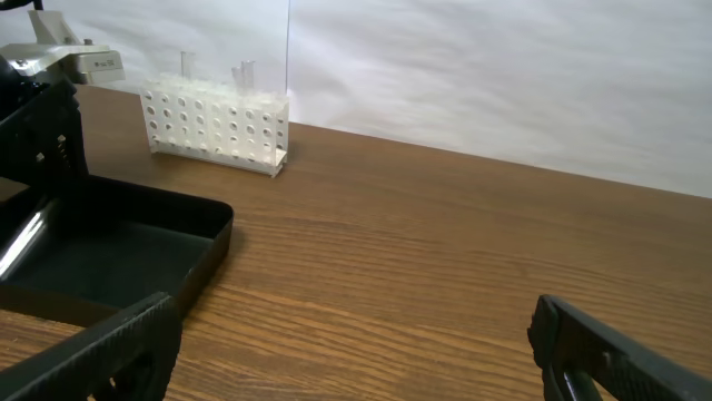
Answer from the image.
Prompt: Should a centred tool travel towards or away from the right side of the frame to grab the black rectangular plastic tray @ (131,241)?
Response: away from

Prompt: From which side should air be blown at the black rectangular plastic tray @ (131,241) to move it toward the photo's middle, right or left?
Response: left

